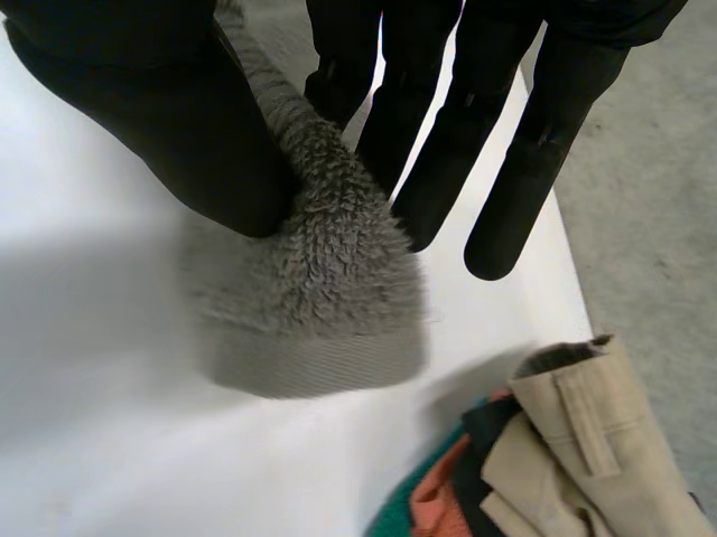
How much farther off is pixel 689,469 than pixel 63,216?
37.3cm

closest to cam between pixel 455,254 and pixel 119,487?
Pixel 119,487

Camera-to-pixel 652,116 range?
55.6cm

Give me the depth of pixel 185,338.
25.6cm

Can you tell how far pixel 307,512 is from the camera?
28.2cm

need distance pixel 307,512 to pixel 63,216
22.9cm

